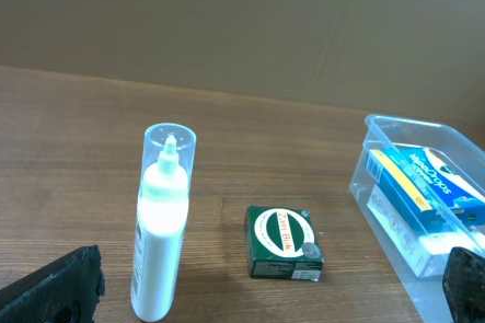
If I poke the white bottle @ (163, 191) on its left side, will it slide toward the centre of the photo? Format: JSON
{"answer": "yes"}
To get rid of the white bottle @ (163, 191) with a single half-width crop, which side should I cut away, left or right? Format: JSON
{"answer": "left"}
